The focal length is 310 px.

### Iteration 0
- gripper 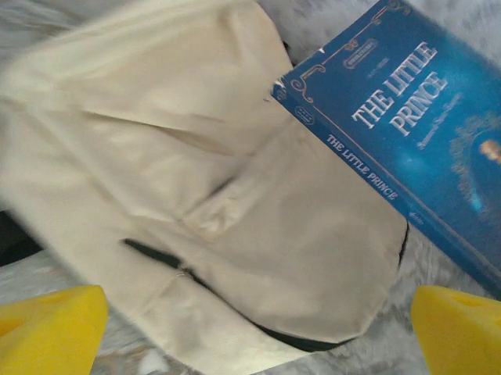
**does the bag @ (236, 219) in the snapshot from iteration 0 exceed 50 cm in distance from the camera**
Nope

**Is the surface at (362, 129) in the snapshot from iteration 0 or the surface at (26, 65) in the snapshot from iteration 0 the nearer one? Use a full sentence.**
In the depth comparison of the surface at (362, 129) in the snapshot from iteration 0 and the surface at (26, 65) in the snapshot from iteration 0, the closer one is the surface at (362, 129) in the snapshot from iteration 0.


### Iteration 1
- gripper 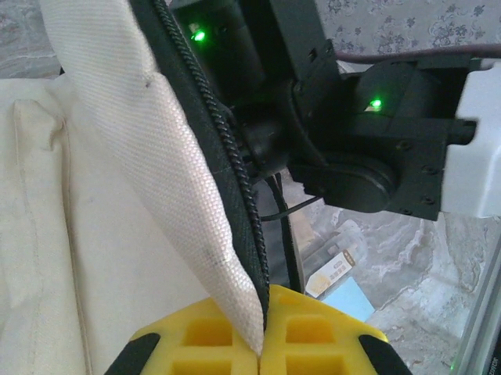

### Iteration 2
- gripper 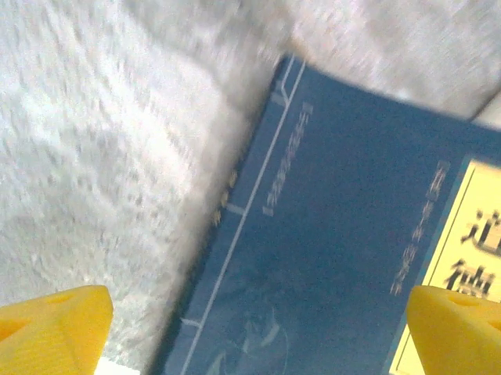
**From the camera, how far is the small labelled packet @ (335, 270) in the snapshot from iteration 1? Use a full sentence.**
The distance between the lens and the small labelled packet @ (335, 270) in the snapshot from iteration 1 is 37.0 cm.

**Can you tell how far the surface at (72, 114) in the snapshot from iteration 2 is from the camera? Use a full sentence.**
From the lens, the surface at (72, 114) in the snapshot from iteration 2 is about 10.8 cm away.

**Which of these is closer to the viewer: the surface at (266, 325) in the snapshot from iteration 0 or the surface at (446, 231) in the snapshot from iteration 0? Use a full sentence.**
Of the surface at (266, 325) in the snapshot from iteration 0 and the surface at (446, 231) in the snapshot from iteration 0, the shallower in depth is the surface at (446, 231) in the snapshot from iteration 0.

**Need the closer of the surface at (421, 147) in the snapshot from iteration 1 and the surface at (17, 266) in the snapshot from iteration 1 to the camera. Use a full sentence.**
Of the surface at (421, 147) in the snapshot from iteration 1 and the surface at (17, 266) in the snapshot from iteration 1, the one in front from the camera's view is the surface at (421, 147) in the snapshot from iteration 1.

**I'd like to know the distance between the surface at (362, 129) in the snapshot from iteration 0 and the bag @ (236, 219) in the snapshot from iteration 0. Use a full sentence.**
The surface at (362, 129) in the snapshot from iteration 0 and the bag @ (236, 219) in the snapshot from iteration 0 sit about 14.7 cm from each other.

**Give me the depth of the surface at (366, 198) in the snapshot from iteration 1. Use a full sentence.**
The surface at (366, 198) in the snapshot from iteration 1 lies at roughly 15.5 cm from the camera.

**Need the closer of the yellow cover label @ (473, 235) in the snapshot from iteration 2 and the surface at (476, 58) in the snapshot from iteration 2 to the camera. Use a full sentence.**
Out of the yellow cover label @ (473, 235) in the snapshot from iteration 2 and the surface at (476, 58) in the snapshot from iteration 2, closest to the camera is the yellow cover label @ (473, 235) in the snapshot from iteration 2.

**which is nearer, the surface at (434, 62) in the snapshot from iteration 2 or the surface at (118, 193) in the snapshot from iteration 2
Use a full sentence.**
Of the surface at (434, 62) in the snapshot from iteration 2 and the surface at (118, 193) in the snapshot from iteration 2, the camera is closer to the surface at (118, 193) in the snapshot from iteration 2.

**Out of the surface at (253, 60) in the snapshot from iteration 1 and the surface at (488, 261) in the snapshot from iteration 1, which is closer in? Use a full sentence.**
Out of the surface at (253, 60) in the snapshot from iteration 1 and the surface at (488, 261) in the snapshot from iteration 1, closest to the camera is the surface at (253, 60) in the snapshot from iteration 1.

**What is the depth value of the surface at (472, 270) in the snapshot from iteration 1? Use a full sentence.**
The picture puts the surface at (472, 270) in the snapshot from iteration 1 at a depth of 43.5 cm.

